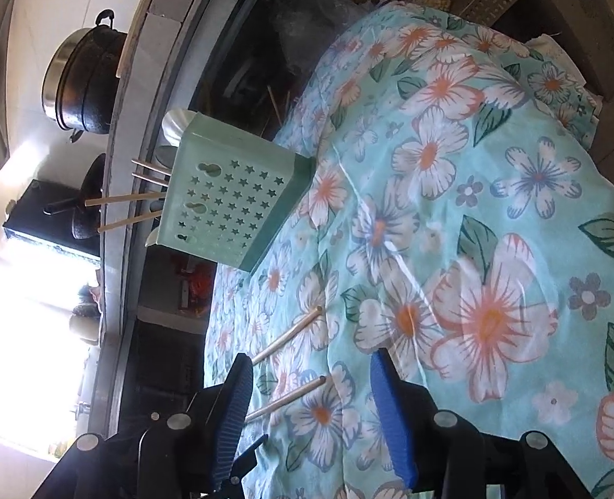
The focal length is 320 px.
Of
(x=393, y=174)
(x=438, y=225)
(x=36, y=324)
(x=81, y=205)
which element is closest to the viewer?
(x=438, y=225)

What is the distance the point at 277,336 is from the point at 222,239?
0.16 m

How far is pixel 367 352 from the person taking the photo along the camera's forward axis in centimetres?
17.7

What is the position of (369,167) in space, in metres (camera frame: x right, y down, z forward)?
(0.047, -0.064, 0.238)

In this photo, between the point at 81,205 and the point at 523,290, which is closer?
the point at 523,290

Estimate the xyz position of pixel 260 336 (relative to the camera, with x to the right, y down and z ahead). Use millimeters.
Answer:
(-48, 89, 320)

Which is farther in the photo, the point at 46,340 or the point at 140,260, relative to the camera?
the point at 46,340

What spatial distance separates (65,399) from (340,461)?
1859 millimetres

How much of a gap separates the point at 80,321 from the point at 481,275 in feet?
5.83

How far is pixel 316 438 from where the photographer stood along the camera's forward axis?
0.18 meters

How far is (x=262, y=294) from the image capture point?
335 mm

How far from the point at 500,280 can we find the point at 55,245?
4.666 feet

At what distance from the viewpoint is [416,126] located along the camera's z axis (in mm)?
204

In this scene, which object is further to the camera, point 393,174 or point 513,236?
point 393,174

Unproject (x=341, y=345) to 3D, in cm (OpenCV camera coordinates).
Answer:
(2.2, 6.0, 19.6)

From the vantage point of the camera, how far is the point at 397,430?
0.246ft

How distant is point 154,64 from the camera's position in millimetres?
364

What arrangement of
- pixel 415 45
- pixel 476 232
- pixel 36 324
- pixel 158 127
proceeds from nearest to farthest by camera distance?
pixel 476 232 < pixel 415 45 < pixel 158 127 < pixel 36 324

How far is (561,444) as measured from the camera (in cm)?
7.0

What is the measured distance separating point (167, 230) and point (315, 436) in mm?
302

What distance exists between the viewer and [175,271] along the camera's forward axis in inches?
45.07

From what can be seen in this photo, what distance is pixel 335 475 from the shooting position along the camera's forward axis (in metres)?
0.15

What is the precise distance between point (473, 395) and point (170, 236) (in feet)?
1.23
